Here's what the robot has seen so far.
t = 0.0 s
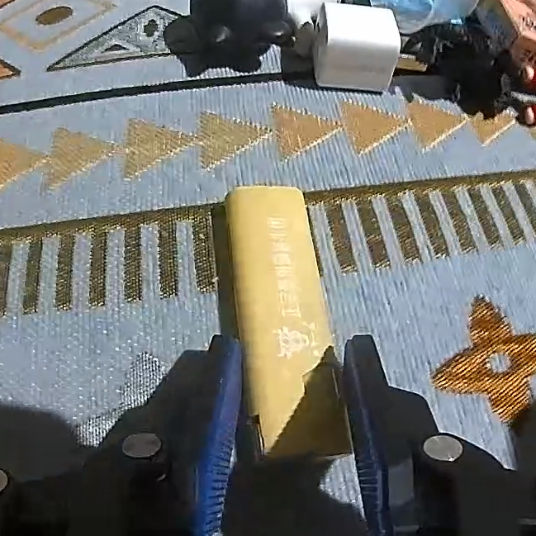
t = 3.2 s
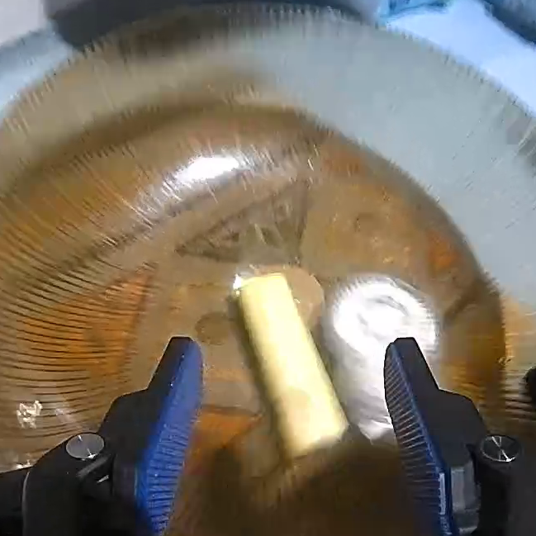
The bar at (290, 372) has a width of 2.7 cm.
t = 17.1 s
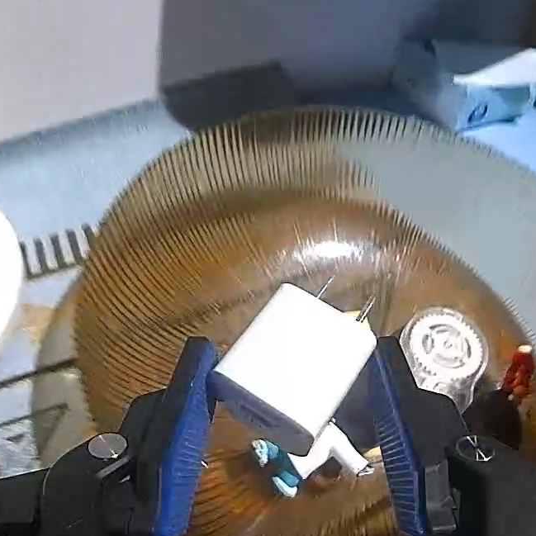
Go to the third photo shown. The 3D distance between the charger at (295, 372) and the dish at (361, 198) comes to 22.1 cm.
